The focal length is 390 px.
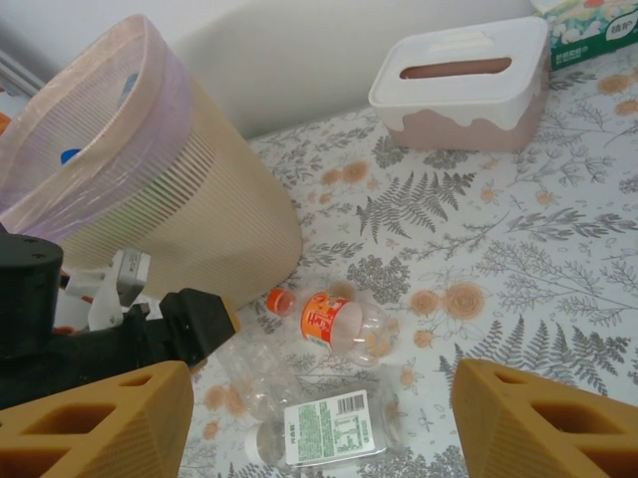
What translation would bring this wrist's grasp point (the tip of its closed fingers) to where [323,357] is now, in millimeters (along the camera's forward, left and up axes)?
(362, -3, -104)

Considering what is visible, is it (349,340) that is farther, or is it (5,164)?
(5,164)

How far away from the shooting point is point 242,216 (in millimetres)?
458

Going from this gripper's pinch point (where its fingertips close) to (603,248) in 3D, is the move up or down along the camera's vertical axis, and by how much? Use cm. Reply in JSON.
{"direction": "up", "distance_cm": 2.4}

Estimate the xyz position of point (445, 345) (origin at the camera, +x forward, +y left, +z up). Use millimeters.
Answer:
(395, -126, -108)

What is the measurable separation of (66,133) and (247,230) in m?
0.291

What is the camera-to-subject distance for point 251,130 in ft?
2.630

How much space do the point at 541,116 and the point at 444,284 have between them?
0.774 ft

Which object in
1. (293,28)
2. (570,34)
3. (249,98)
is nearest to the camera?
(570,34)

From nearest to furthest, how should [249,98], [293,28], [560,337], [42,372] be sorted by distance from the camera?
1. [42,372]
2. [560,337]
3. [293,28]
4. [249,98]

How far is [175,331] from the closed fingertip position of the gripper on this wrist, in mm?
241

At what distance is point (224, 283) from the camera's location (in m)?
0.497

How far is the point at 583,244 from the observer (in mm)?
375

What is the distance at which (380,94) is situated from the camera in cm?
49.5

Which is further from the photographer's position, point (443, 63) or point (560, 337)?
point (443, 63)

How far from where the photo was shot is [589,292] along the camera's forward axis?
353 millimetres

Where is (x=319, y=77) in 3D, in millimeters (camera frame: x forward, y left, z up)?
(659, 1, 271)

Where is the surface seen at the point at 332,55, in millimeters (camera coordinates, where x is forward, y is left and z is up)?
(619, -20, 290)

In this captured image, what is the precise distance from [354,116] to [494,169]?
10.21 inches

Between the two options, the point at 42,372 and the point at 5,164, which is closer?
the point at 42,372

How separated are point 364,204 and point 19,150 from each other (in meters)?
0.439

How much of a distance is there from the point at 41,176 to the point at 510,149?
0.575 meters

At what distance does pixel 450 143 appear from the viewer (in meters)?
0.489

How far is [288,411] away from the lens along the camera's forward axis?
39.8 centimetres

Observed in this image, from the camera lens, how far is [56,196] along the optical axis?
32.5 centimetres

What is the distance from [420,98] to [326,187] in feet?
0.628

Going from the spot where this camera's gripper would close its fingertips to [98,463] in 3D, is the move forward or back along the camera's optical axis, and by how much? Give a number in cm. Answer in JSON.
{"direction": "back", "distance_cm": 3.6}
